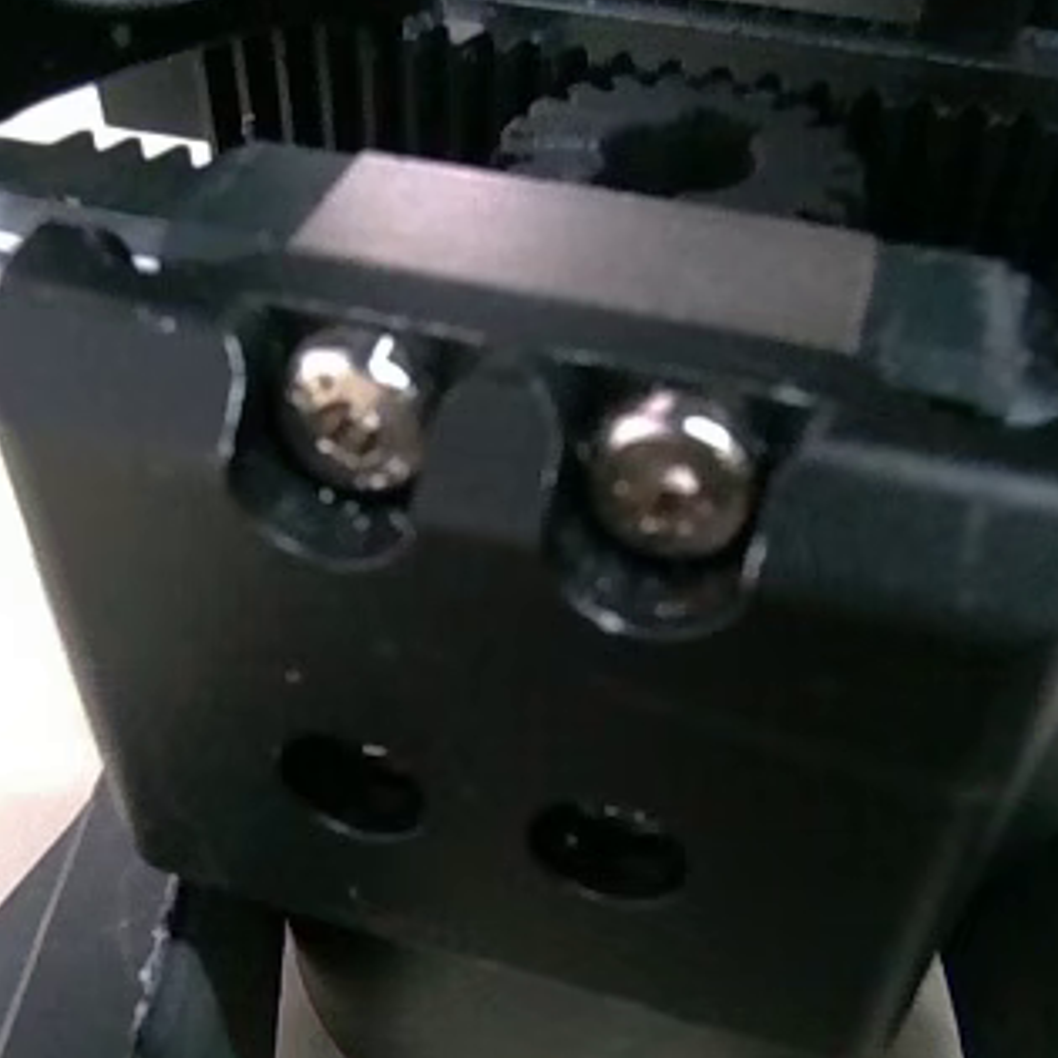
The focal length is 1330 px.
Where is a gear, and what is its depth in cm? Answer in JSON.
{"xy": [710, 142], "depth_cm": 6.1}
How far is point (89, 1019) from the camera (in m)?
0.062
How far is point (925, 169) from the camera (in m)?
0.064
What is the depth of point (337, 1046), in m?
0.089
